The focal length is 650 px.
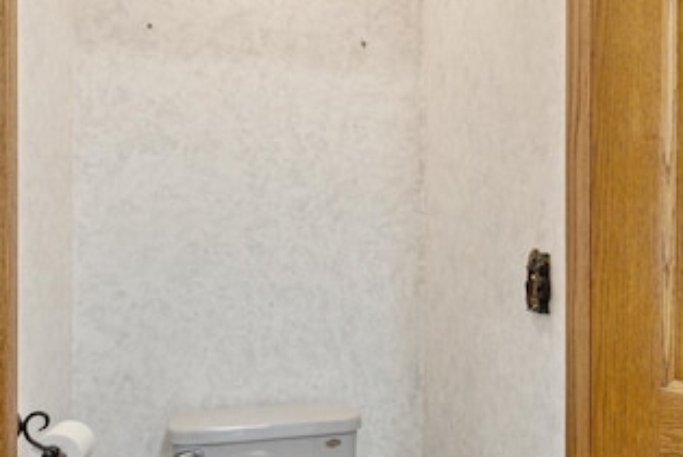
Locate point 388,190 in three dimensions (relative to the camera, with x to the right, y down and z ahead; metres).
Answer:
(0.15, -0.12, 2.04)

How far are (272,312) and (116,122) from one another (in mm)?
694

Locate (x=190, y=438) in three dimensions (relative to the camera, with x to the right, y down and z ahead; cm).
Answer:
(-39, 55, 171)

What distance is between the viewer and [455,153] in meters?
1.78

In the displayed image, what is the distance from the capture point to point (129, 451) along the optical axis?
1861 millimetres

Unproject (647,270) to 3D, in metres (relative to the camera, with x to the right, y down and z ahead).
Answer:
(0.40, 0.06, 0.82)

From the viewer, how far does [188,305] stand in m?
1.92

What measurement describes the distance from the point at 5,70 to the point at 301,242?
1.10 meters

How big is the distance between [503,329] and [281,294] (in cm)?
74

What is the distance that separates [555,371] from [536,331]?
4.2 inches

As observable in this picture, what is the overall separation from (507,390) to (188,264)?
98 cm

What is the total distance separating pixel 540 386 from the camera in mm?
1281

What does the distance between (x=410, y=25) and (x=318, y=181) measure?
57cm

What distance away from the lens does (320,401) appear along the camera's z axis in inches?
77.0

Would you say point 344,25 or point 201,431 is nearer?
point 201,431

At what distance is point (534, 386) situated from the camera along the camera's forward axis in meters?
1.31

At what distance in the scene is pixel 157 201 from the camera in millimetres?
1908

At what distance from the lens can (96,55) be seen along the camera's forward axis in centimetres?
189

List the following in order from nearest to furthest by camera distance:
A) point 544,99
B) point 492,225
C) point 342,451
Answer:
point 544,99
point 492,225
point 342,451

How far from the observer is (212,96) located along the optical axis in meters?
1.95

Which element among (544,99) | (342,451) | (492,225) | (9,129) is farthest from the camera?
(342,451)

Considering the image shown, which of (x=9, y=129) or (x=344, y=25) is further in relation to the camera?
(x=344, y=25)
